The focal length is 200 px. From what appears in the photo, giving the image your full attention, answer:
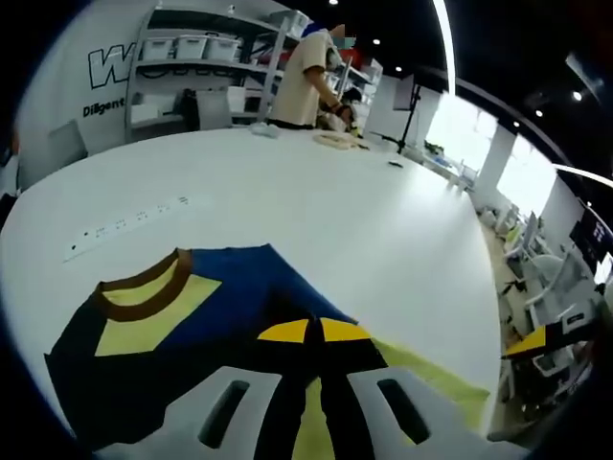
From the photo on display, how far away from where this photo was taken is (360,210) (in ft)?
1.408

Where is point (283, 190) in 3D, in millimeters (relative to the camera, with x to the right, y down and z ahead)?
(-58, -83, 416)

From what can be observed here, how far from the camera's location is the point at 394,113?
4.267m

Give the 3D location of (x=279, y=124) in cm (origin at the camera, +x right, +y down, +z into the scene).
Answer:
(-20.0, -65.3, 112.8)

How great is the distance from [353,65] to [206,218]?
14.990ft

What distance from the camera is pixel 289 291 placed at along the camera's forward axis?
0.665ft

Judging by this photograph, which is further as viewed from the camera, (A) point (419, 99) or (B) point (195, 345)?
(A) point (419, 99)

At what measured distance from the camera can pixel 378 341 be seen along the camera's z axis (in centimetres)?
17.8

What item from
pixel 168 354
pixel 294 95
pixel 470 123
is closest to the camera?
pixel 168 354

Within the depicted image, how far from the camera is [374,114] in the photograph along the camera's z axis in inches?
178.82

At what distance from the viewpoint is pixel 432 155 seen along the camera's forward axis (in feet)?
9.578

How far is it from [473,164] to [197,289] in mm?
5761

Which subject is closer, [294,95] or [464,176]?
[294,95]

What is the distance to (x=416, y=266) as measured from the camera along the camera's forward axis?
0.312 meters

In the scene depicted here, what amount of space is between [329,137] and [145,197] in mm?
952

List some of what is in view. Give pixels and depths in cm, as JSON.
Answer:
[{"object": "large white table", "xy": [287, 200], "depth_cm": 38.3}]

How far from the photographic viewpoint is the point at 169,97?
4.364 ft

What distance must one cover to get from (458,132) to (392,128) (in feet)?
5.952
